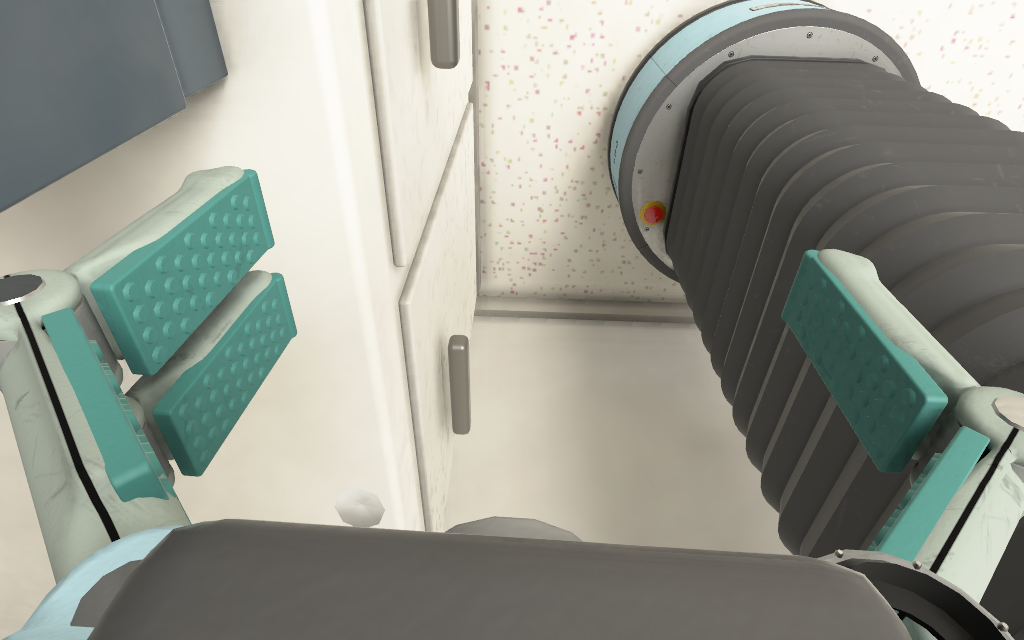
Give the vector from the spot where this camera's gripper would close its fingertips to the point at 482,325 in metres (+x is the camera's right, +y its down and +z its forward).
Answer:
(-0.076, 0.025, 1.217)

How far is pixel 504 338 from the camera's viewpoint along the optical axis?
1310 mm

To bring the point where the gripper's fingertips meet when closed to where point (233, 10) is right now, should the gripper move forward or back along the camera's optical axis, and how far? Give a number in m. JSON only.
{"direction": "forward", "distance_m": 0.118}

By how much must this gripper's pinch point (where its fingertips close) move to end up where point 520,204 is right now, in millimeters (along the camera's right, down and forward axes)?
(15, -250, 1136)

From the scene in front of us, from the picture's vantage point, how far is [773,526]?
0.920 meters

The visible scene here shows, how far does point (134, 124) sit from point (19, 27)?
0.046 meters

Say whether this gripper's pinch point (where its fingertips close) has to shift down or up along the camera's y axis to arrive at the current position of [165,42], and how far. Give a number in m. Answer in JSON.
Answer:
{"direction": "up", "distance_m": 0.092}

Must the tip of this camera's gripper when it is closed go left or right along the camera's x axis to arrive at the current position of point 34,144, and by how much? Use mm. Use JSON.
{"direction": "left", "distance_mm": 137}

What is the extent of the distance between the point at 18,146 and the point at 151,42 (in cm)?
7.4

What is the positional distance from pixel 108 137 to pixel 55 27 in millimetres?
33

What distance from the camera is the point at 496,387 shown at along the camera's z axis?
3.852 feet

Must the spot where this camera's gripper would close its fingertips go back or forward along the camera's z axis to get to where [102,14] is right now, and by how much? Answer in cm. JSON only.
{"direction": "forward", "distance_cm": 4.5}

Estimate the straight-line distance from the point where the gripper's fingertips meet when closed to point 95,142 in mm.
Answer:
150

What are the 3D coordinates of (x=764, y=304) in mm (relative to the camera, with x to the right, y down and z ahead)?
(278, -17, 616)

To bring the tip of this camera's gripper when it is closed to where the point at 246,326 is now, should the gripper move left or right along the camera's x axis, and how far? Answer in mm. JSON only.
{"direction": "left", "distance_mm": 62}

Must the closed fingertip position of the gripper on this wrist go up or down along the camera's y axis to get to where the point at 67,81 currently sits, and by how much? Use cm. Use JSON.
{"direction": "up", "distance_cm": 5.8}

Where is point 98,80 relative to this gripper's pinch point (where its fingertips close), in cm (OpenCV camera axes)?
(-13.5, -6.4, 4.5)

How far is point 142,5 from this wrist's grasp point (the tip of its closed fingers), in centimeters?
17.8

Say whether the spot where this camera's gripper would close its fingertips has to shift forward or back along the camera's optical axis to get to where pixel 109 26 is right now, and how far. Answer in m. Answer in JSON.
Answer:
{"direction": "forward", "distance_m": 0.049}

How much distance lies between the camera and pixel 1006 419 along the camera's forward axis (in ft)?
0.265
